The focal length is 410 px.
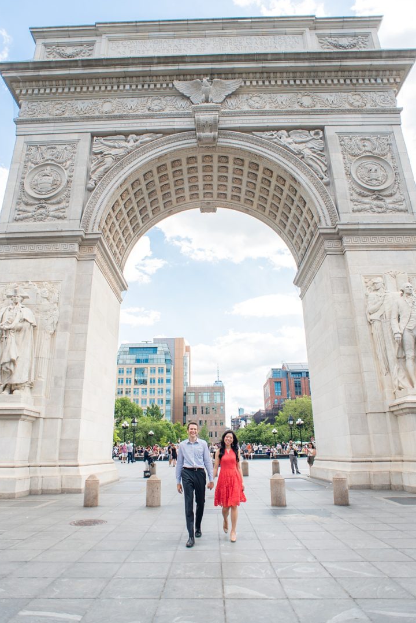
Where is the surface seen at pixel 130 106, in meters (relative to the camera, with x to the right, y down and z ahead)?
(-3.74, -9.86, 19.63)

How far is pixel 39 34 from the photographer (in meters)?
21.0

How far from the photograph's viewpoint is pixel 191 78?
65.1ft

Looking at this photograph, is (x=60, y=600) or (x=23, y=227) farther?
(x=23, y=227)

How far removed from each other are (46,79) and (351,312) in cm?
1766

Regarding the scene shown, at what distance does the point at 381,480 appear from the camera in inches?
540

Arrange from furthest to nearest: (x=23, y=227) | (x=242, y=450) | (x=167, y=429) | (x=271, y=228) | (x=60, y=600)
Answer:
(x=167, y=429) → (x=242, y=450) → (x=271, y=228) → (x=23, y=227) → (x=60, y=600)

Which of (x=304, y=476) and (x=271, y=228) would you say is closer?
(x=304, y=476)

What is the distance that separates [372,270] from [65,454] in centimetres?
1333

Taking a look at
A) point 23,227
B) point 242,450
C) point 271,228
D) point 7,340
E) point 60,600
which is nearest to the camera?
point 60,600

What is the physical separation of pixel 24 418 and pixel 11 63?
53.9 ft

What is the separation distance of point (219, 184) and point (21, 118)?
33.0 ft

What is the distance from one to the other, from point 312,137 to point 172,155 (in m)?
6.54

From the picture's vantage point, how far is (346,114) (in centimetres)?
1914

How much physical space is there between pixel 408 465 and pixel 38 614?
40.0 feet

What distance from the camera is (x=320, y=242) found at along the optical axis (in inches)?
680

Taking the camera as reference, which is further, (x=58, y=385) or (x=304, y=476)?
(x=304, y=476)

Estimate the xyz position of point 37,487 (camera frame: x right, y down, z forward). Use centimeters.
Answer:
(-564, 582, 1364)

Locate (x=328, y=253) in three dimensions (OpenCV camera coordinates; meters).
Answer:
(4.94, -2.37, 16.90)

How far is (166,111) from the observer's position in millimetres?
19554

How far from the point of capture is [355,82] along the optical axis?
1961 cm

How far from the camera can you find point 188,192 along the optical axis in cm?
2250

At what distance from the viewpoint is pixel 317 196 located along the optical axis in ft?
58.4
